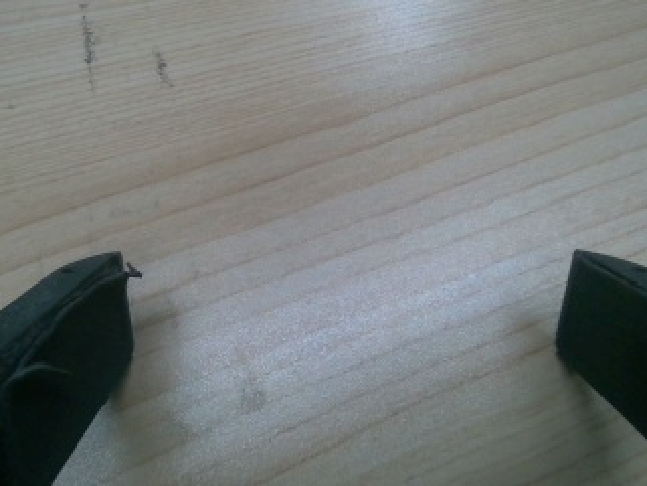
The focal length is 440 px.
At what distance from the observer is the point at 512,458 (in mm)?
92

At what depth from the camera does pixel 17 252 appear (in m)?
0.10

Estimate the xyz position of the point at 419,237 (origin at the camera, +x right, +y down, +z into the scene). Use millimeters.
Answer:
(24, -1, 112)

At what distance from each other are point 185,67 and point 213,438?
10.7 centimetres

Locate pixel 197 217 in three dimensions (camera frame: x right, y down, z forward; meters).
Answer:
(-0.033, -0.007, 0.111)

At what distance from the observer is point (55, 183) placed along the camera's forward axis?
114 millimetres

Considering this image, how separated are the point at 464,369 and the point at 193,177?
0.08 metres

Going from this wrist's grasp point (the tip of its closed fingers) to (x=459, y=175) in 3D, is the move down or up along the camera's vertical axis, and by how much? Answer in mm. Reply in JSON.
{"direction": "up", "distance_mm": 26}

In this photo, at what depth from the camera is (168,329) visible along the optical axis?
9.9cm

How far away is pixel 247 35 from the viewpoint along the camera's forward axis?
0.463ft

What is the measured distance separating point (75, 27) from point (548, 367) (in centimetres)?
16.9

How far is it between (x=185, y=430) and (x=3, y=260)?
6.3 cm

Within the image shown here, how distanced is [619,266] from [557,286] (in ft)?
0.10

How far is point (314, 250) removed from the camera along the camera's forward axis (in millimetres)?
109

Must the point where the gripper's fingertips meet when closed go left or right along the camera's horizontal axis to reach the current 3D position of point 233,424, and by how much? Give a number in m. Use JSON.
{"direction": "left", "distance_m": 0.022}

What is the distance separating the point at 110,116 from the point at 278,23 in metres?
0.06

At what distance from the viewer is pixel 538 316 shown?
105 mm

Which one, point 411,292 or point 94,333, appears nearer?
point 94,333

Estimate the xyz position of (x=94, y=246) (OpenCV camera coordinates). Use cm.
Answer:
(-5.7, 0.1, 10.6)

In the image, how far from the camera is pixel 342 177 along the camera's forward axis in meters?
0.12

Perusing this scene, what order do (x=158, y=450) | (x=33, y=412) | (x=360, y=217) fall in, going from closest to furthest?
(x=33, y=412)
(x=158, y=450)
(x=360, y=217)

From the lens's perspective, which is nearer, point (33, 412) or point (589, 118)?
point (33, 412)

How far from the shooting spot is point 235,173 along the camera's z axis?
11.8 cm

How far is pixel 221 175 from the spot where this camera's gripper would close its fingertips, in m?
0.04

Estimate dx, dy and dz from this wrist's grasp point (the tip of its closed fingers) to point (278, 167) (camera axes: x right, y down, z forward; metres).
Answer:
(-0.015, -0.028, 0.005)

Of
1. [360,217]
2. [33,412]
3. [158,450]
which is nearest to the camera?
[33,412]
